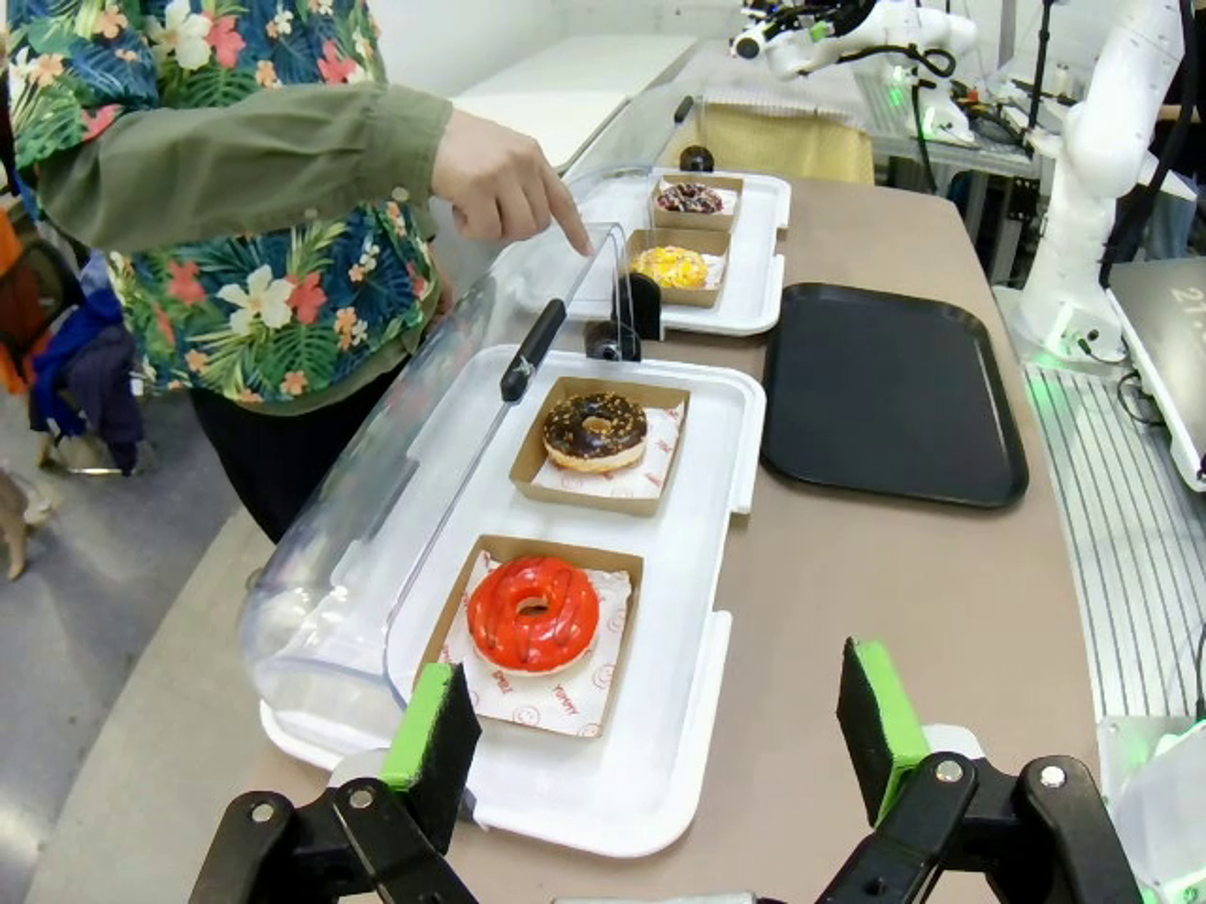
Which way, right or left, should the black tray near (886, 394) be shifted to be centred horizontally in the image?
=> left
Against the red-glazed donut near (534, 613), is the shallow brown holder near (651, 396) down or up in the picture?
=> up
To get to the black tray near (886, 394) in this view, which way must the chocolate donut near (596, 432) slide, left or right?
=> right
